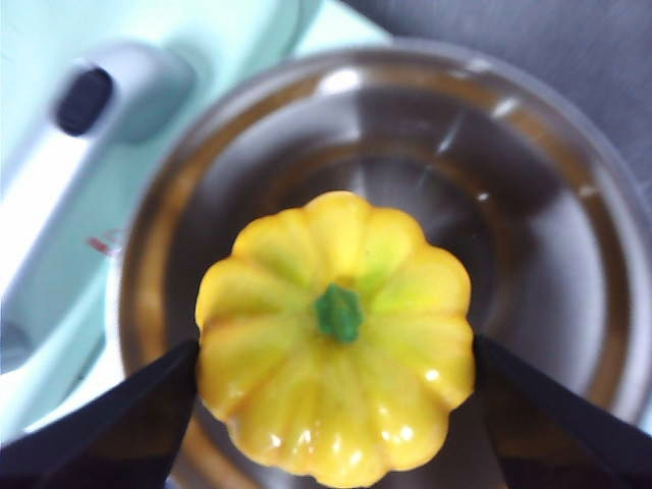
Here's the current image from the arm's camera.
- Find the distance between the spot at pixel 197,204 and the pumpkin at 336,341. (Unit: inches)
- Roughly 2.9 inches.
- Find the distance between the spot at pixel 149,255 and the spot at pixel 178,116. (Unit: inches)
- Roughly 2.7 inches.
- Find the distance between the spot at pixel 553,299 and the spot at pixel 210,348. (Unit: inches)
- Roughly 4.4 inches.
- Find the distance between the spot at pixel 245,383 and the spot at pixel 75,280. (Unit: inches)
- Roughly 4.9 inches.
- Need to know if the spot at pixel 553,299 is further from the camera than the pumpkin at 336,341. Reply YES or NO.
- YES
